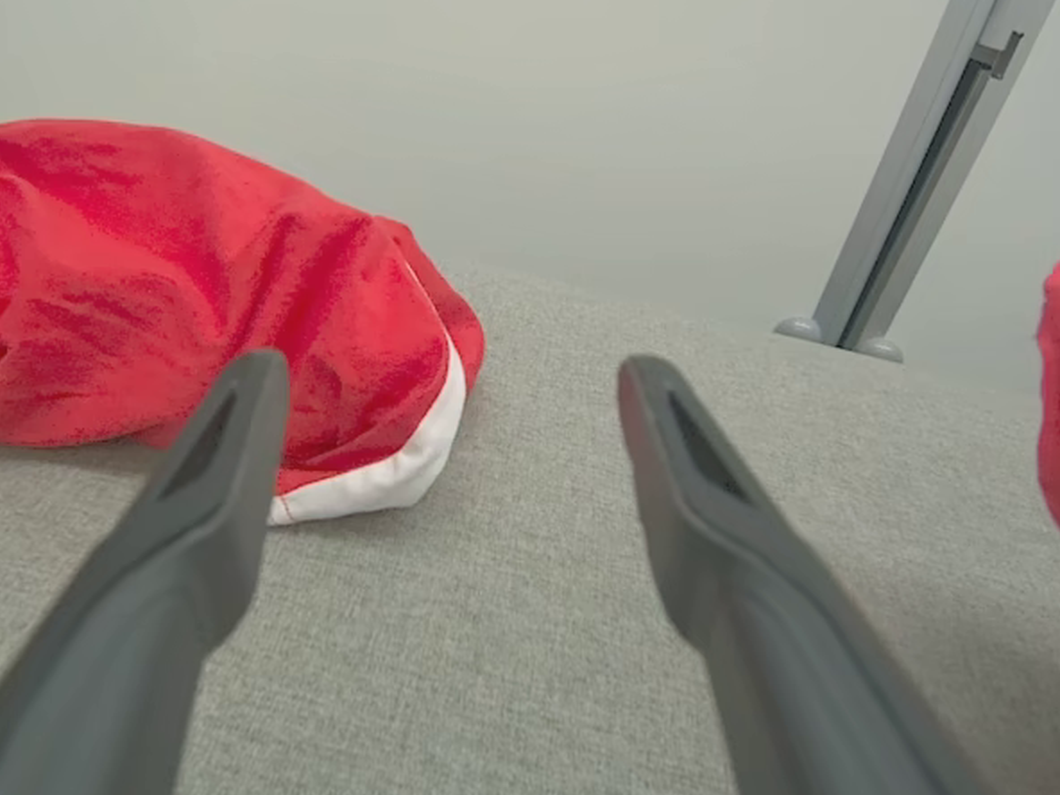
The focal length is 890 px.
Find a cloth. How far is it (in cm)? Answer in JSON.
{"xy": [15, 303], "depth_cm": 25.6}
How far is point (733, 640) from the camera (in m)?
0.074
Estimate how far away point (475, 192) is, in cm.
77.9
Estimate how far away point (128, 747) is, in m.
0.065
